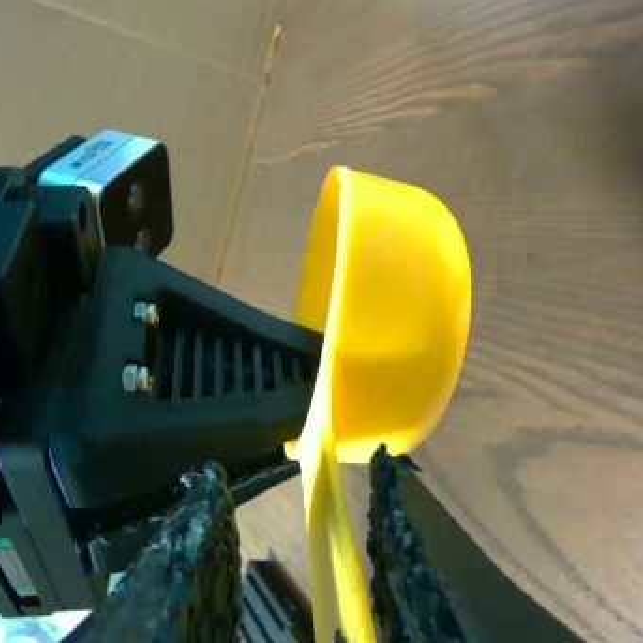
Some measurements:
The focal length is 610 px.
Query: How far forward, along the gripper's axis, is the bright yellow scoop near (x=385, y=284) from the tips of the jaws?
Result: 4 cm
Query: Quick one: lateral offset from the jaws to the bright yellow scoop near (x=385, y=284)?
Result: Right by 2 cm
